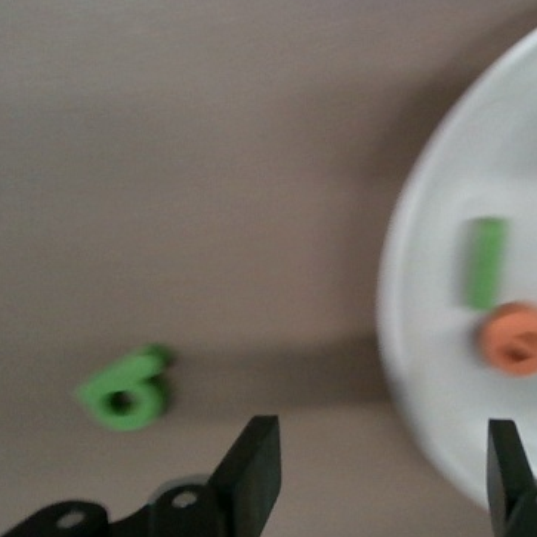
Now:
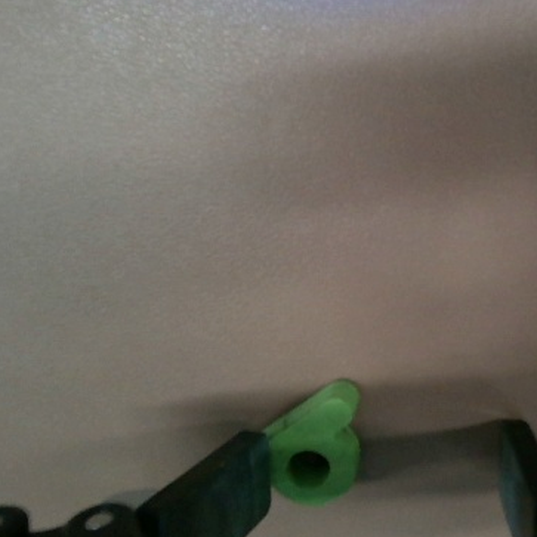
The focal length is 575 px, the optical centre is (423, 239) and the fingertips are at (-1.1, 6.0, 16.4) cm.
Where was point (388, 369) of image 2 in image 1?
[192, 337]
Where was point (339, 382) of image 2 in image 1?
[150, 345]
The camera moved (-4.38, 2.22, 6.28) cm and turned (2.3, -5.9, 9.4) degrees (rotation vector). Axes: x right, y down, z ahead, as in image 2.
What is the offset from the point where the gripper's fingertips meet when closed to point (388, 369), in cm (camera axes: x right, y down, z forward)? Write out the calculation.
In image 1: (192, 337)
Lens distortion: small
Without the rotation = (192, 337) rotated by (-2.3, 5.9, -9.4) degrees = (277, 388)
Disparity in x = 277 - 388 = -111 px
Pixels from centre = 277 - 423 = -146 px
Depth = (focal length · move right - pixels from centre · move ahead) / disparity = (575 · (-4.38) - (-146) · 6.28) / (-111) = (-2518.5 - (-916.88)) / (-111) = -1601.62 / (-111) = 14.4 cm
Right of the camera = (x - centre x) · depth / focal length = (388 - 423) · 14.4 / 575 = -0.9 cm
Down from the camera = (y - centre y) · depth / focal length = (369 - 239) · 14.4 / 575 = 3.3 cm
Offset = (right, down, depth) - fingertips = (-0.9, 3.3, 14.4) - (-1.1, 6.0, 16.4) = (0.2, -2.7, -2.0) cm
Between the fingers? no
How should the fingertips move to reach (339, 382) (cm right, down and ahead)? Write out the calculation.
In image 1: (150, 345)
Lens distortion: small
Without the rotation = (150, 345) rotated by (-2.3, 5.9, -9.4) degrees = (239, 401)
Disparity in x = 239 - 339 = -100 px
Pixels from centre = 239 - 423 = -184 px
Depth = (focal length · move right - pixels from centre · move ahead) / disparity = (575 · (-4.38) - (-184) · 6.28) / (-100) = (-2518.5 - (-1155.52)) / (-100) = -1362.98 / (-100) = 13.6 cm
Right of the camera = (x - centre x) · depth / focal length = (339 - 423) · 13.6 / 575 = -2.0 cm
Down from the camera = (y - centre y) · depth / focal length = (382 - 239) · 13.6 / 575 = 3.4 cm
Offset = (right, down, depth) - fingertips = (-2.0, 3.4, 13.6) - (-1.1, 6.0, 16.4) = (-0.9, -2.6, -2.8) cm
Between the fingers? no
